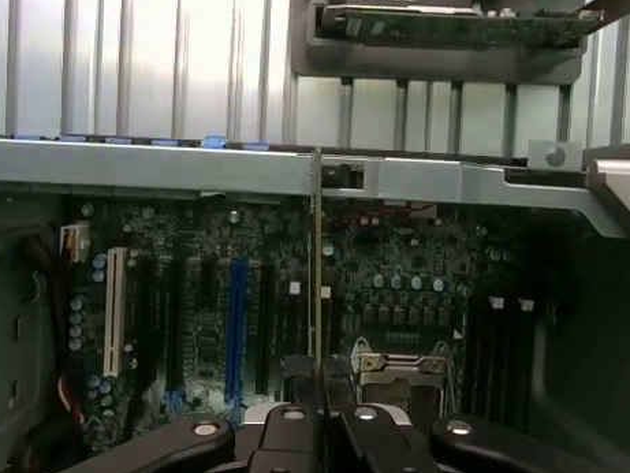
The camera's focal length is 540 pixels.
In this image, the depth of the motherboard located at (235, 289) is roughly 36.7 cm.
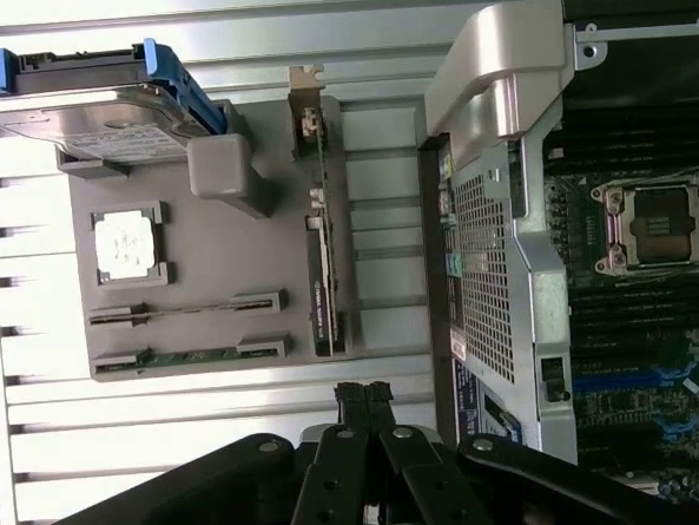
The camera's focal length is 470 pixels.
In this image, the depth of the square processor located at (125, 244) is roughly 34.5 cm.
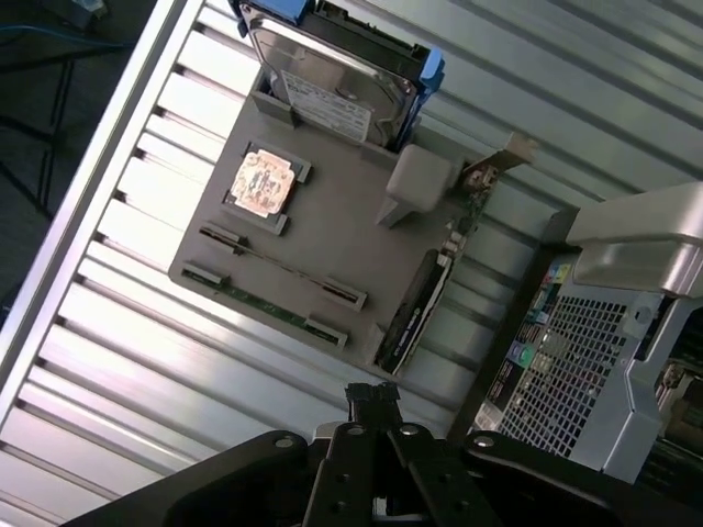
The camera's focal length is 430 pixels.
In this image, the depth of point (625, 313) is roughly 23.9 cm.
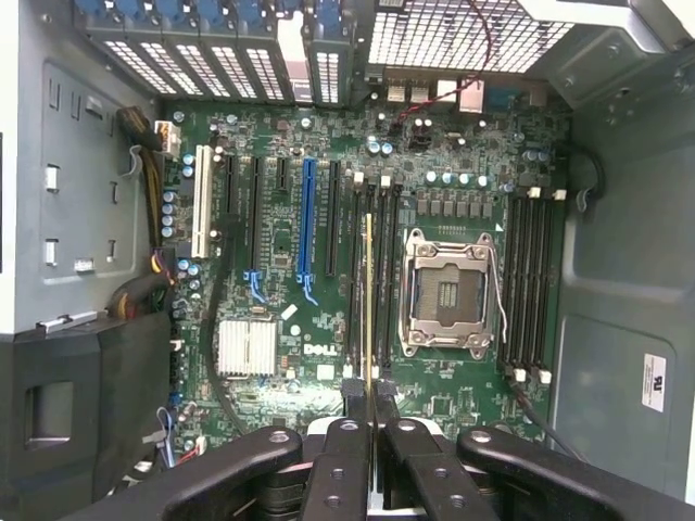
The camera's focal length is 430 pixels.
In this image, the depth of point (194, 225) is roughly 32.7 cm.
